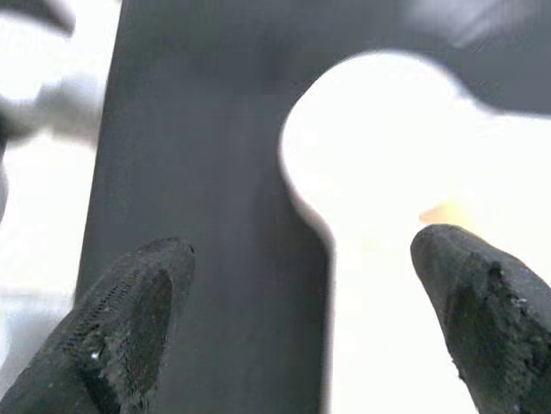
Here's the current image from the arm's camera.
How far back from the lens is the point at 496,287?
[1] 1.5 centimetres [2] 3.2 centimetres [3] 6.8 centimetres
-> [3] 6.8 centimetres
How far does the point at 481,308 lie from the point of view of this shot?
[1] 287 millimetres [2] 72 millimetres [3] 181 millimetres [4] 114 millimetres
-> [2] 72 millimetres
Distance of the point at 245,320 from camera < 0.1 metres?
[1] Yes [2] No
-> [2] No
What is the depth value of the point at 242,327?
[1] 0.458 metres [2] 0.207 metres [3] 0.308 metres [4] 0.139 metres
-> [2] 0.207 metres
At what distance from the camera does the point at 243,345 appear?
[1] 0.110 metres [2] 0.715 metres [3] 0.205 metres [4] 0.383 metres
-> [3] 0.205 metres
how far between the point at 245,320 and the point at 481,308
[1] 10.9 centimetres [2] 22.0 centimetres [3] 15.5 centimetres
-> [3] 15.5 centimetres
